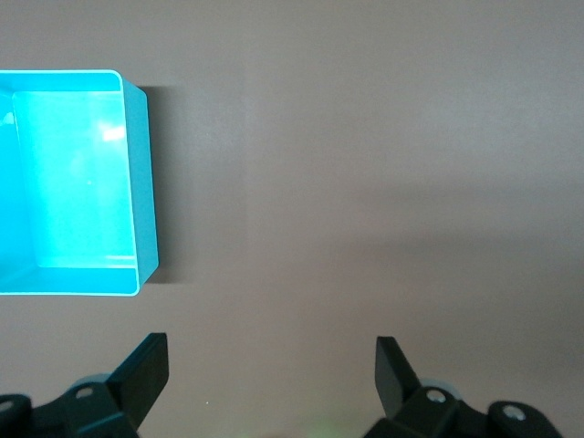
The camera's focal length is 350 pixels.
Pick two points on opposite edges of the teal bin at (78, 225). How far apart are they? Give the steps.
Real size ~ 32.8 cm
Edge pixels: (78, 71), (78, 294)
Size in pixels = 294 - 71 = 223 px
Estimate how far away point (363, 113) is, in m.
0.578
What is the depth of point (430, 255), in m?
0.623
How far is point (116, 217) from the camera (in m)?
0.618
